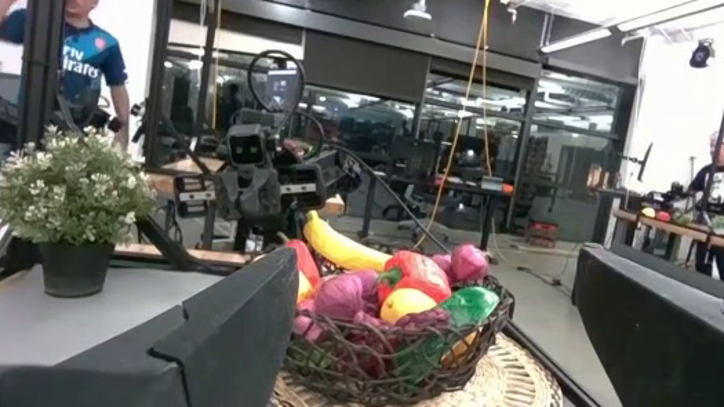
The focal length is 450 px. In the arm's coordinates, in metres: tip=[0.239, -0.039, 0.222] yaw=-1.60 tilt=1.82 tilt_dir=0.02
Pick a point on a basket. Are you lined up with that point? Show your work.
Basket: pixel (374, 367)
Spot straight below the gripper: below the picture
Gap right in the picture ≈ -0.005 m
Gap up in the picture ≈ 0.276 m
Picture right, in the arm's axes = (cos(yaw), sin(yaw)) = (cos(-1.60), sin(-1.60)) = (-0.029, -1.000)
Picture up, in the arm's axes = (-sin(yaw), cos(yaw)) = (1.000, -0.029)
Move = gap right · picture right + gap up · picture up = -0.005 · (-0.029, -1.000) + 0.276 · (1.000, -0.029) = (0.276, -0.003) m
Target = tip + move = (0.239, -0.039) + (0.276, -0.003) = (0.515, -0.042) m
Distance to move = √(0.276² + (-0.003)²) = 0.276 m
Lined up (within 0.02 m)? 0.276 ≥ 0.02, so no
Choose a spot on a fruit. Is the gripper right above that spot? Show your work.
Fruit: pixel (408, 301)
Spot straight below the gripper: below the picture
Gap right in the picture ≈ 0.018 m
Gap up in the picture ≈ 0.336 m
Picture right, in the arm's axes = (cos(yaw), sin(yaw)) = (cos(-1.60), sin(-1.60)) = (-0.029, -1.000)
Picture up, in the arm's axes = (-sin(yaw), cos(yaw)) = (1.000, -0.029)
Move = gap right · picture right + gap up · picture up = 0.018 · (-0.029, -1.000) + 0.336 · (1.000, -0.029) = (0.335, -0.028) m
Target = tip + move = (0.239, -0.039) + (0.335, -0.028) = (0.574, -0.067) m
Distance to move = √(0.335² + (-0.028)²) = 0.336 m
Lined up (within 0.02 m)? 0.336 ≥ 0.02, so no
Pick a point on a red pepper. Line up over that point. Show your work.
Red pepper: pixel (414, 272)
Spot straight below the gripper: below the picture
Gap right in the picture ≈ 0.022 m
Gap up in the picture ≈ 0.387 m
Picture right, in the arm's axes = (cos(yaw), sin(yaw)) = (cos(-1.60), sin(-1.60)) = (-0.029, -1.000)
Picture up, in the arm's axes = (-sin(yaw), cos(yaw)) = (1.000, -0.029)
Move = gap right · picture right + gap up · picture up = 0.022 · (-0.029, -1.000) + 0.387 · (1.000, -0.029) = (0.386, -0.033) m
Target = tip + move = (0.239, -0.039) + (0.386, -0.033) = (0.625, -0.072) m
Distance to move = √(0.386² + (-0.033)²) = 0.387 m
Already lined up (within 0.02 m)? 0.387 ≥ 0.02, so no
